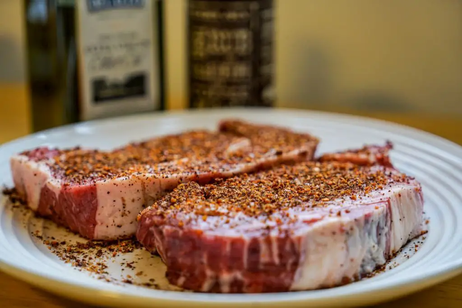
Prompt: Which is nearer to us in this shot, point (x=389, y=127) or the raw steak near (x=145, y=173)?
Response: the raw steak near (x=145, y=173)

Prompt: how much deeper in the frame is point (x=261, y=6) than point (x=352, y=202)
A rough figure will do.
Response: 18 cm

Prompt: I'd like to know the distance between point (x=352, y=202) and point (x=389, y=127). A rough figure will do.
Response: 16 cm

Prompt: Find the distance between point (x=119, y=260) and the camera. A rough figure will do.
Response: 51 cm

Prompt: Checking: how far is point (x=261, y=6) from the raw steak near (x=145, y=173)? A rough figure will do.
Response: 20 cm

